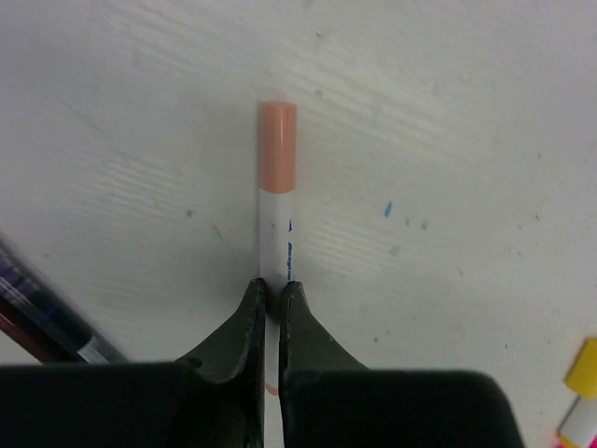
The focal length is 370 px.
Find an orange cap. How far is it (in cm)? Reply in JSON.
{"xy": [278, 116], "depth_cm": 12.3}
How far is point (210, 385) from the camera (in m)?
0.04
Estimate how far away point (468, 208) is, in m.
0.15
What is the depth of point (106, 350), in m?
0.15
